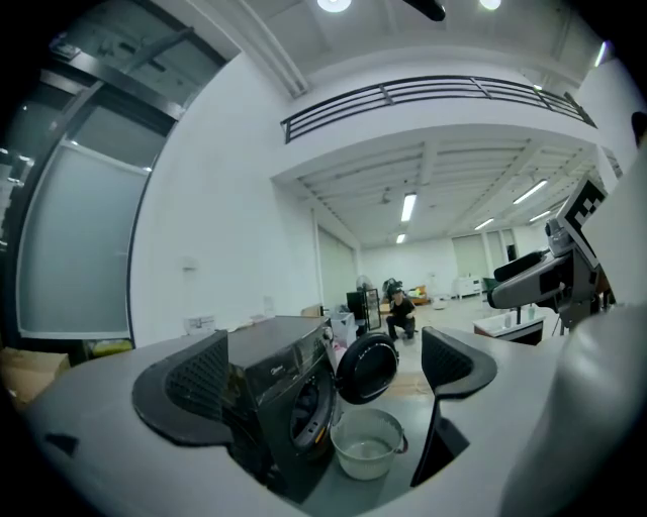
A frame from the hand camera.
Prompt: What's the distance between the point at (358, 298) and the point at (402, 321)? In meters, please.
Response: 1.144 meters

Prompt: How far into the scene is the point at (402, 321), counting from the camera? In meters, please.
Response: 2.774 meters

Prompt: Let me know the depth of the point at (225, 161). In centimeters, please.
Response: 118.2 centimeters

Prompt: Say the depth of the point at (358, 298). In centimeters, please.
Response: 355.1 centimeters

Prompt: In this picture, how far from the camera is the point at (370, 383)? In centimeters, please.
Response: 75.1 centimeters

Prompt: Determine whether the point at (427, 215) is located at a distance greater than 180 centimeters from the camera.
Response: yes

